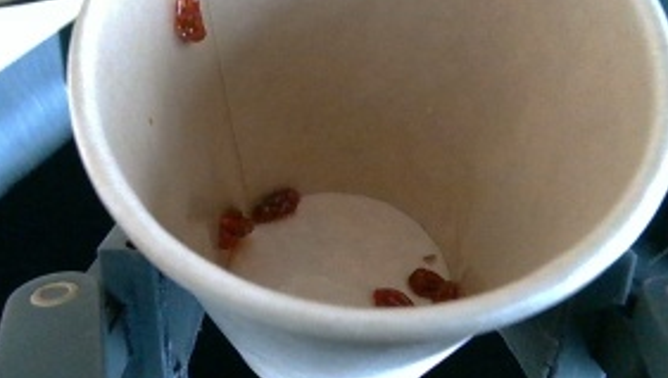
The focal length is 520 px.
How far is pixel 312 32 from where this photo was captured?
105mm

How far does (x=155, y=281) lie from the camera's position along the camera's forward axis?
0.249ft

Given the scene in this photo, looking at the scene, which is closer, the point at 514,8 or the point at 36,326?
the point at 36,326

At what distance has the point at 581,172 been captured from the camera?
0.246ft

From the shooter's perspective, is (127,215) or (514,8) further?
(514,8)

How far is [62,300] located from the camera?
0.068 meters

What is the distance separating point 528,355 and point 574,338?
0.034ft

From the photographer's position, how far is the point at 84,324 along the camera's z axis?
0.064 m

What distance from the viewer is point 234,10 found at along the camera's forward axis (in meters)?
0.091

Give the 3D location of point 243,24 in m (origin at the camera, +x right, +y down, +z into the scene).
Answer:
(-0.017, -0.030, 0.094)

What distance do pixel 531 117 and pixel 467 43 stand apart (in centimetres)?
1.8

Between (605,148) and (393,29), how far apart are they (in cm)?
4.8

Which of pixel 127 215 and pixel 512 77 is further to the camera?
pixel 512 77

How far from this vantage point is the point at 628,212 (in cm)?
5.5

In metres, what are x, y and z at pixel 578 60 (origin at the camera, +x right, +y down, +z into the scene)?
(0.036, -0.019, 0.078)

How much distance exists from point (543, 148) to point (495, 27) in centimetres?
2.2

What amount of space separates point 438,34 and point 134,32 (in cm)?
5.5

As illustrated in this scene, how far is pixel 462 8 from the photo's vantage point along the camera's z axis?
92 millimetres

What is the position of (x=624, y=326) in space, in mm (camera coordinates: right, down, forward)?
(41, 20, 77)

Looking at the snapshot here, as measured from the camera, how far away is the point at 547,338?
84 millimetres
